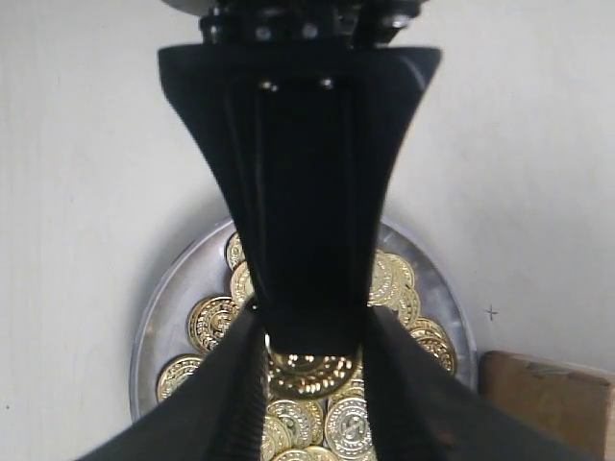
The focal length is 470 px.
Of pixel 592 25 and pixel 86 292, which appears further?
pixel 592 25

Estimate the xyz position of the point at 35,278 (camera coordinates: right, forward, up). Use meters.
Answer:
(-0.153, 0.270, -0.037)

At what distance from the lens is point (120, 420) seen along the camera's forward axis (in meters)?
0.264

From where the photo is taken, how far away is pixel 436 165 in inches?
12.73

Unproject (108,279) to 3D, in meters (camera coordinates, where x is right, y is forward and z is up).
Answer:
(-0.115, 0.276, -0.038)

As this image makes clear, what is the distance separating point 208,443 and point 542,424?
0.232m

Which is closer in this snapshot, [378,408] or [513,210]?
[378,408]

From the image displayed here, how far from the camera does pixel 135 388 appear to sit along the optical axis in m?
0.263

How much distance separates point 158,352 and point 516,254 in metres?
0.236

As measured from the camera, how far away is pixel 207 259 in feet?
0.923

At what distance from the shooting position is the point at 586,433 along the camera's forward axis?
0.701ft

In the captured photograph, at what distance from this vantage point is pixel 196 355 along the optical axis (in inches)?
10.68

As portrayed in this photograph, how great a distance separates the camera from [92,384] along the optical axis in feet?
0.869

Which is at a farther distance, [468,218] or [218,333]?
[468,218]

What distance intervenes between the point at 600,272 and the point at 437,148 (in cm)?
14.1

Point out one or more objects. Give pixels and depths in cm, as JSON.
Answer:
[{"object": "plate", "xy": [155, 327], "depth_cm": 27.0}]

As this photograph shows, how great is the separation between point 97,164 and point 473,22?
0.277 m

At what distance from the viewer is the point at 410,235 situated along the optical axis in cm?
29.9
